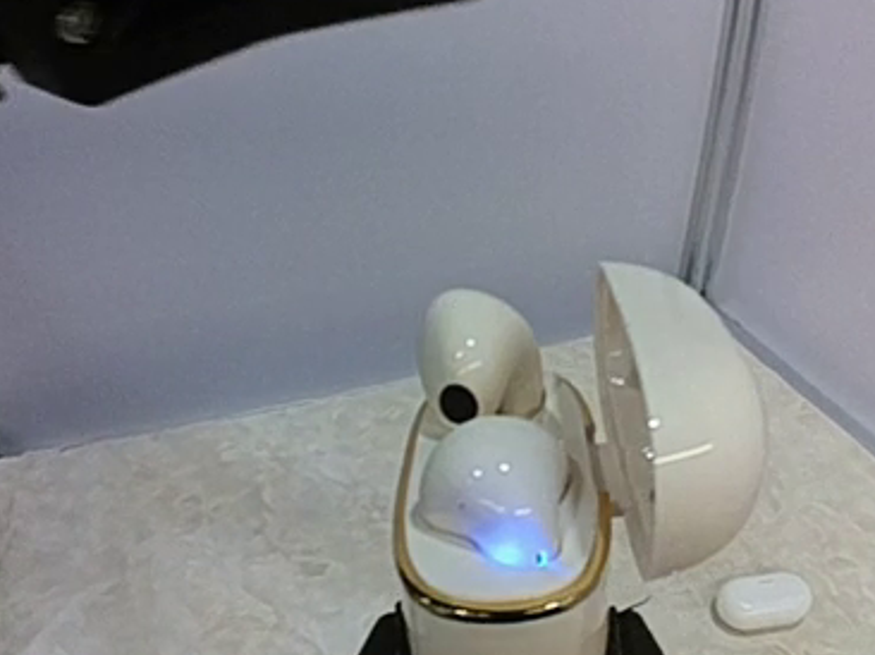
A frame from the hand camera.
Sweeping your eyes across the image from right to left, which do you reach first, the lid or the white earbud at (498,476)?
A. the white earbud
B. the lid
B. the lid
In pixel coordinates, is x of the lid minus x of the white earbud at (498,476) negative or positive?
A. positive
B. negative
A. positive
